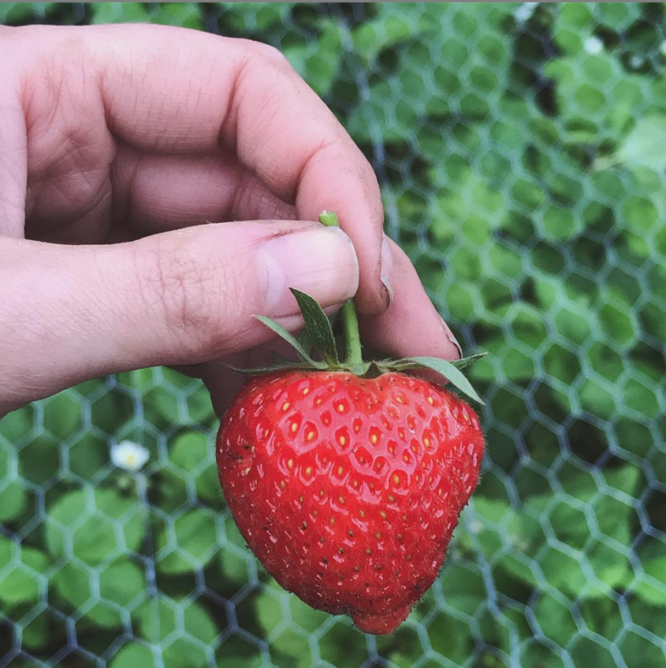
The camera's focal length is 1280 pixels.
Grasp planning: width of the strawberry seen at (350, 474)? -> 4.1 centimetres
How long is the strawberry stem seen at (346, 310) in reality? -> 2.6 centimetres
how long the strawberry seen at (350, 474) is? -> 6.7 centimetres
